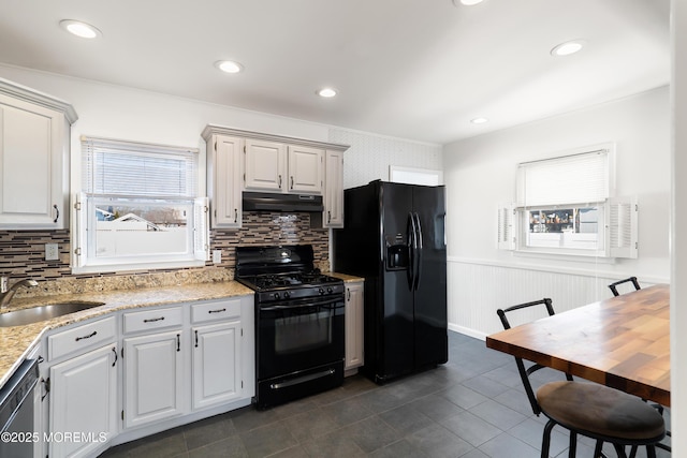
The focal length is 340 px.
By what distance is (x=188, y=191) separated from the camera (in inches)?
116

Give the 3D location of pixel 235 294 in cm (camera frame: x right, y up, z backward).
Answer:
(-80, -49, -252)

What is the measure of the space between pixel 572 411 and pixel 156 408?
2.39 metres

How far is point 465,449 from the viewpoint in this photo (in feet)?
6.97

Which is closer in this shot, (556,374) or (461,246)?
(556,374)

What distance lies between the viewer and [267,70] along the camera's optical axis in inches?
95.2

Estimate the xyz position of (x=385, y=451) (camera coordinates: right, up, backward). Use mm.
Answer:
(266, -1392, -2117)

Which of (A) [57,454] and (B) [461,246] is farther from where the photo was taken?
(B) [461,246]

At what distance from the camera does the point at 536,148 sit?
361cm

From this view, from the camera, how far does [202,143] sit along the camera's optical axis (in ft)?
9.79

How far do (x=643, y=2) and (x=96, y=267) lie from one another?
380 cm

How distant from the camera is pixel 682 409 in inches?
16.4

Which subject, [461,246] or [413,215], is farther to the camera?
[461,246]

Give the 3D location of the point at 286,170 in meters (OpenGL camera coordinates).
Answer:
(-0.52, 0.53, -3.05)

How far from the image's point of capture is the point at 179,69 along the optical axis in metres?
2.38

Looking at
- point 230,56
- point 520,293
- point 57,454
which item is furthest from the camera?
point 520,293

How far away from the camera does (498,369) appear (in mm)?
3273

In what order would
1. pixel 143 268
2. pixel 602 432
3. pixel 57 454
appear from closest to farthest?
1. pixel 602 432
2. pixel 57 454
3. pixel 143 268

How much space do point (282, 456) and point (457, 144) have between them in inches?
155

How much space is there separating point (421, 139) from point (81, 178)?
3.57 m

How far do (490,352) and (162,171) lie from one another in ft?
12.3

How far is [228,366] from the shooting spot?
2508 millimetres

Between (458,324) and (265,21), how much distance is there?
3.99m
